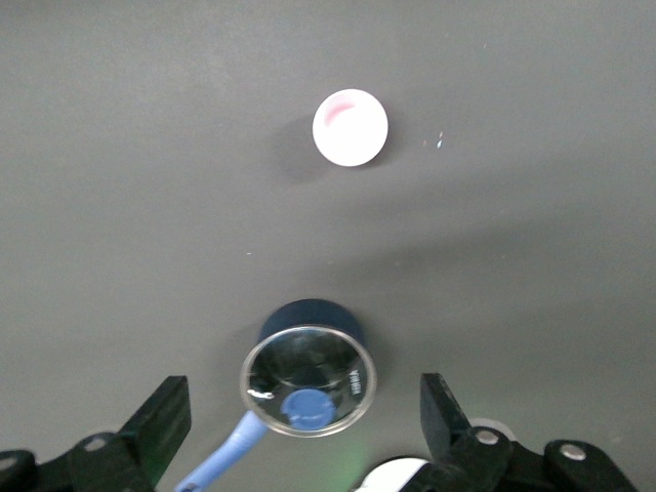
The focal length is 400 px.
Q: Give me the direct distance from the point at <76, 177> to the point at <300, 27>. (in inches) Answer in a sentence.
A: Taking depth into account, the point at <76, 177> and the point at <300, 27> are 13.1 inches apart.
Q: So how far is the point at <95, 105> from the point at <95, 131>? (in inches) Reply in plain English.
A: Straight-line distance, the point at <95, 105> to the point at <95, 131>: 1.2 inches.
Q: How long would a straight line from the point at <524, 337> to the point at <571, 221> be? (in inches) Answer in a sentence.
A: The Euclidean distance from the point at <524, 337> to the point at <571, 221> measures 7.3 inches.
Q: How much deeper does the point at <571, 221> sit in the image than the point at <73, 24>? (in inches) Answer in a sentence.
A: The front-to-back separation from the point at <73, 24> back to the point at <571, 221> is 3.8 inches.
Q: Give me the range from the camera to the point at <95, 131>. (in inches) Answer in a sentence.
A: The camera sees the point at <95, 131> at a depth of 18.9 inches.
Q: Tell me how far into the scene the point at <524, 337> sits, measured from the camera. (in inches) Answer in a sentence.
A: Looking through the camera, the point at <524, 337> is about 23.5 inches away.
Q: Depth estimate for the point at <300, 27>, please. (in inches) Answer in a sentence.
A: From the lens, the point at <300, 27> is about 17.6 inches away.
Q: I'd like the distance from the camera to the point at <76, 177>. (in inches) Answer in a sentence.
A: The point at <76, 177> is at a depth of 19.6 inches.
